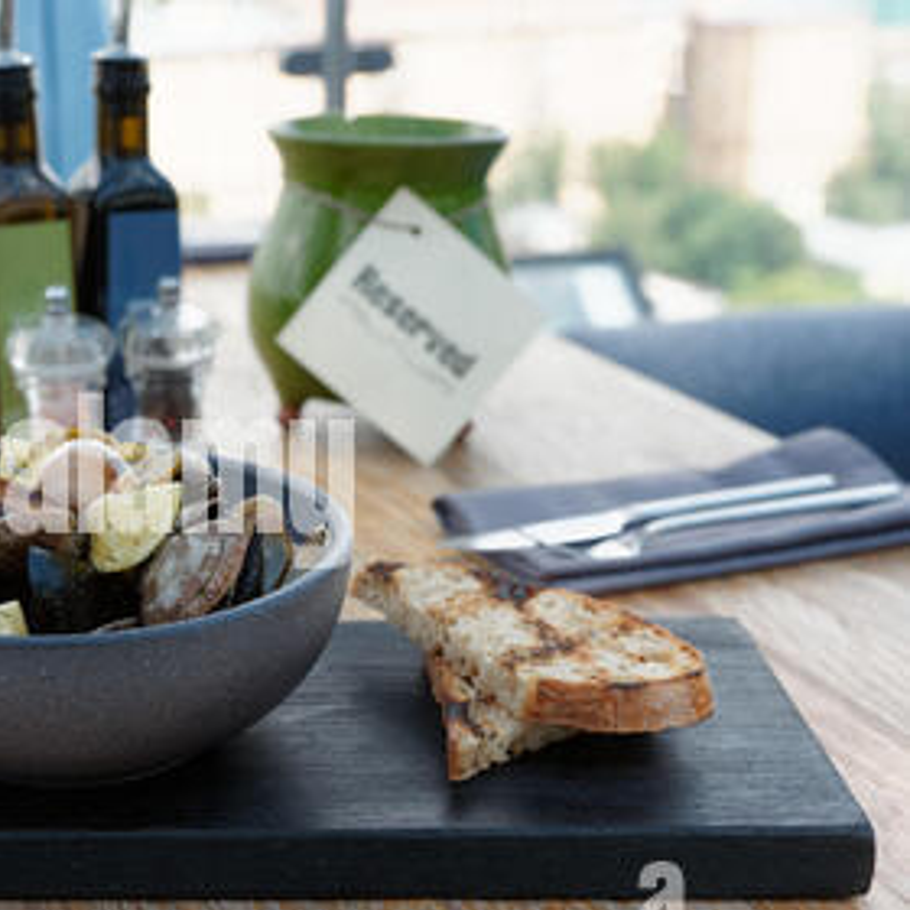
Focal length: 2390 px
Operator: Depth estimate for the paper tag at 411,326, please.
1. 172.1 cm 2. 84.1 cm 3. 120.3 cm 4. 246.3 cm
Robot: 3
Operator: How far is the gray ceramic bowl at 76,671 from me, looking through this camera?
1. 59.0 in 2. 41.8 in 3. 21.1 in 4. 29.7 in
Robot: 4
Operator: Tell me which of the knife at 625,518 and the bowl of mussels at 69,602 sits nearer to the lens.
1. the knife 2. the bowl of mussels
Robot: 2
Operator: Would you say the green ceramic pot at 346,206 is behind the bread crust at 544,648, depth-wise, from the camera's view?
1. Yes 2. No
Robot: 1
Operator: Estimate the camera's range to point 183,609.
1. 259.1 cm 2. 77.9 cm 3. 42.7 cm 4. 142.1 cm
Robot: 2
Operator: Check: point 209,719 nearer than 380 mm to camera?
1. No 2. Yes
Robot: 1
